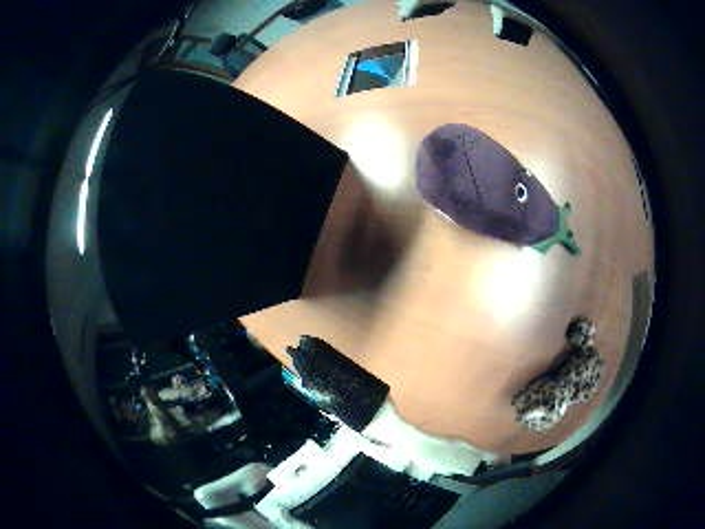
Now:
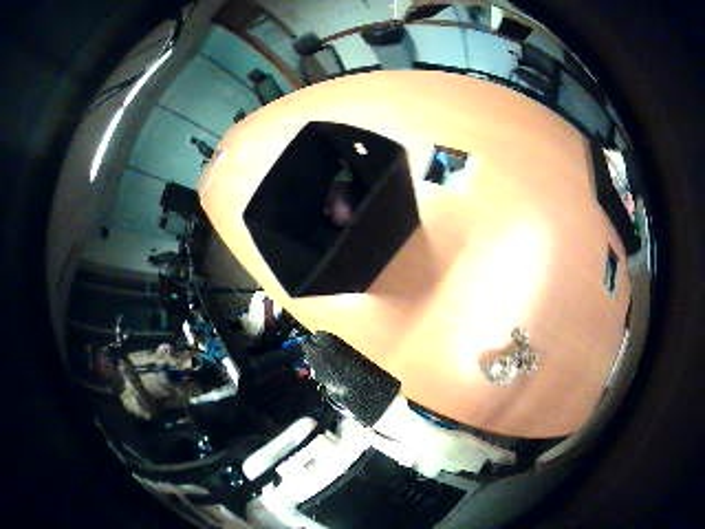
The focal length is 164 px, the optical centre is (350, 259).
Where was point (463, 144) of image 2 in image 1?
[394, 40]
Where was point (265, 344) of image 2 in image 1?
hidden
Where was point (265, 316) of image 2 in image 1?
hidden
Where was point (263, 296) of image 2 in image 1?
hidden
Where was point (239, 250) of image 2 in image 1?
hidden
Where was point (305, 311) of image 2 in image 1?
[258, 328]
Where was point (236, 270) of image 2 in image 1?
hidden
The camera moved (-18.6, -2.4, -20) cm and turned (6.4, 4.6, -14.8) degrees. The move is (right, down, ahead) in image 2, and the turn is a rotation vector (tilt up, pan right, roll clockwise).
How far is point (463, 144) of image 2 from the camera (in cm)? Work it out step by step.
In image 1: (394, 40)
Lens distortion: too large to triangulate
Depth by eye ≈ 40.8 cm
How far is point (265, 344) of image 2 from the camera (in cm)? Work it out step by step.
In image 1: hidden, so can't triangulate
Depth by eye ≈ 129.0 cm
